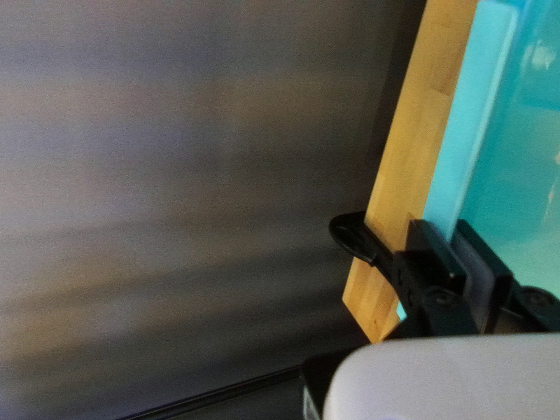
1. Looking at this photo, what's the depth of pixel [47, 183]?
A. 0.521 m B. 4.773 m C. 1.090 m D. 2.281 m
A
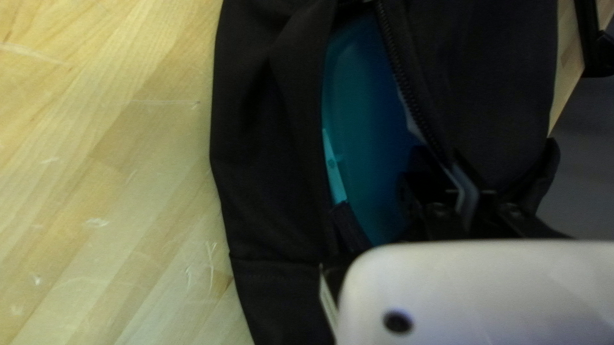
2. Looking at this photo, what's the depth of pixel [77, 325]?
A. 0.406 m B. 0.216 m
B
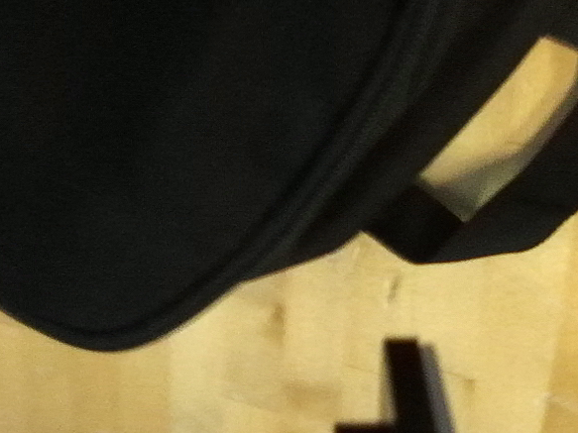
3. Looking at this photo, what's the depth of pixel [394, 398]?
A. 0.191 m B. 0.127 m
B
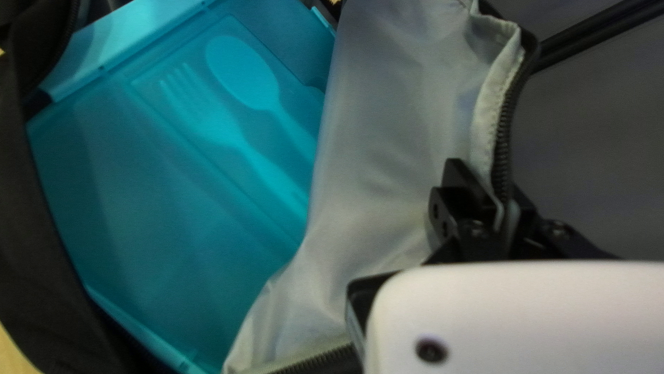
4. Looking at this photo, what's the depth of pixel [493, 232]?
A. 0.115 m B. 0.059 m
A
